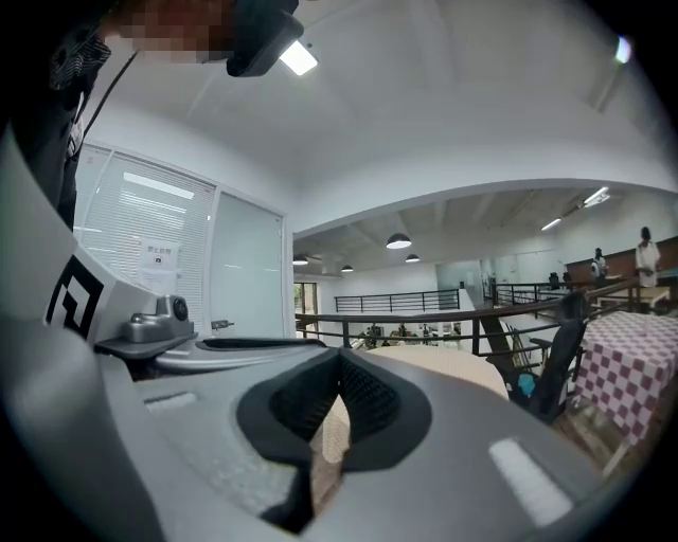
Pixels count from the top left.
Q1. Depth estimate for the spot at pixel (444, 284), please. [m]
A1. 7.23 metres

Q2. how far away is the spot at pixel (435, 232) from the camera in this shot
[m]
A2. 6.79 metres

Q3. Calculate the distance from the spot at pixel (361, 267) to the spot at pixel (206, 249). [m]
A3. 7.45 metres

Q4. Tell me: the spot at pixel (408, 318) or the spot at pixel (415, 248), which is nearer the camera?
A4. The spot at pixel (408, 318)

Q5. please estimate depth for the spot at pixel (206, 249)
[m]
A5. 1.29 metres

